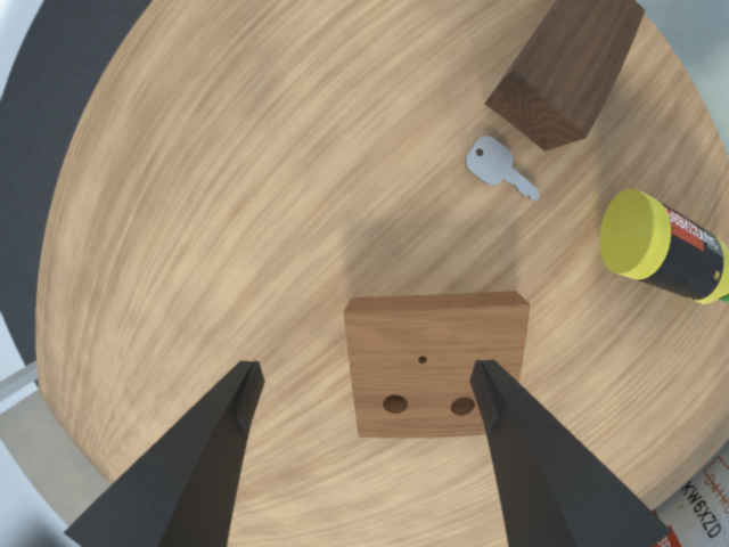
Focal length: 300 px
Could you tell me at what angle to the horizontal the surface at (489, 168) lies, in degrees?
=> 0
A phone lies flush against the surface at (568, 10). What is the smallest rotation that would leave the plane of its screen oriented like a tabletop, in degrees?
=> 0
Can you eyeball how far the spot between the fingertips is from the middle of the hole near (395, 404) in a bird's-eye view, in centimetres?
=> 4.1
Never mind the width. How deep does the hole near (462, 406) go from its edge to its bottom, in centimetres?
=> 0.7
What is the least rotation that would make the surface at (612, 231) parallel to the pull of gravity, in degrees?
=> 0
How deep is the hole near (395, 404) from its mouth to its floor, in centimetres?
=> 1.2
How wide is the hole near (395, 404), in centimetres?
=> 1.4
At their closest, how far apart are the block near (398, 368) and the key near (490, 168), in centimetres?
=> 5.0
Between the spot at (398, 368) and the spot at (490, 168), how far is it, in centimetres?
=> 11.1
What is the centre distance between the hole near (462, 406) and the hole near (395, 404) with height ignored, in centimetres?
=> 3.7
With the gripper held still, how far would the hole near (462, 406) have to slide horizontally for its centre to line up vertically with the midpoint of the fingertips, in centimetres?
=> 6.3
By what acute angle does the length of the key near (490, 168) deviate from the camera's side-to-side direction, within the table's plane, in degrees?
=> 33
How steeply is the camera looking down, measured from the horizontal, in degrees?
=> 74
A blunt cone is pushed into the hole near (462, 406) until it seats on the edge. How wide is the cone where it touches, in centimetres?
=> 1.4
